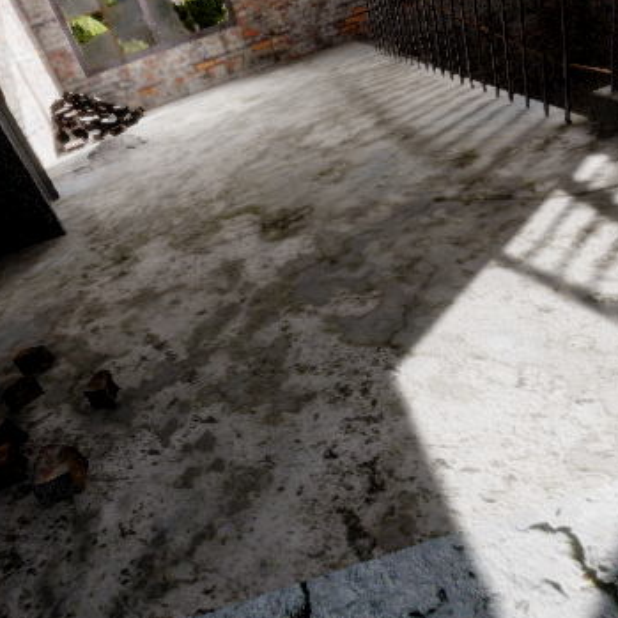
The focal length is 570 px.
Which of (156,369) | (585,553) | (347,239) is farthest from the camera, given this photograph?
(347,239)

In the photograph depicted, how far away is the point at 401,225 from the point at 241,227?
1.11 meters

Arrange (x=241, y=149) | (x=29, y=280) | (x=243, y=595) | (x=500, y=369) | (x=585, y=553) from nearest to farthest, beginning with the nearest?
1. (x=585, y=553)
2. (x=243, y=595)
3. (x=500, y=369)
4. (x=29, y=280)
5. (x=241, y=149)

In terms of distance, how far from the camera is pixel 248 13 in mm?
9789

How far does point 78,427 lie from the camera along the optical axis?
2127 mm

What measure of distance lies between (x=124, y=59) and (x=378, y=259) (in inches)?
350

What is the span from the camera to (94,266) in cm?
376

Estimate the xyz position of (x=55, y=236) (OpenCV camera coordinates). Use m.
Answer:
(-1.96, -0.53, 4.70)

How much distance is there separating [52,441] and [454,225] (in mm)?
1906

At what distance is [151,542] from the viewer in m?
1.49

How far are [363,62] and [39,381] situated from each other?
634 centimetres

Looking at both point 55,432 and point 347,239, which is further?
point 347,239

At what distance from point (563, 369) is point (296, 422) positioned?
2.66 ft

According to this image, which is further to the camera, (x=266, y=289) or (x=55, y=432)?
(x=266, y=289)

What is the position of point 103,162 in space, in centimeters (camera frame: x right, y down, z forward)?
(-235, -164, 705)

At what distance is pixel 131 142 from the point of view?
7.22 meters

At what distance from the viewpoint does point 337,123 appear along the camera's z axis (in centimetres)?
516

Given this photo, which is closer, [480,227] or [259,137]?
[480,227]

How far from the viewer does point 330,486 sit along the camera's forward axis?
1466mm

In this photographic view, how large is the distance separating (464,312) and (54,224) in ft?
12.2

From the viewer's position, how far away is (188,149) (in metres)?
6.17

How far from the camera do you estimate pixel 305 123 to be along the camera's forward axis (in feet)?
18.2

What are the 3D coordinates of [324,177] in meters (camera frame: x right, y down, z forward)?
(0.12, -0.83, 3.89)
